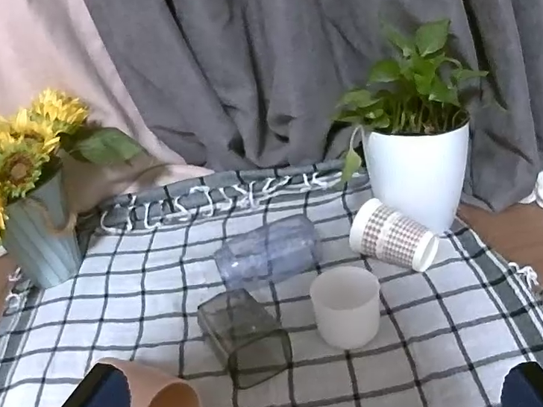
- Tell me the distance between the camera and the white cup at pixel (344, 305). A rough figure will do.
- about 43 cm
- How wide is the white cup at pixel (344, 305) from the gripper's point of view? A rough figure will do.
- about 7 cm
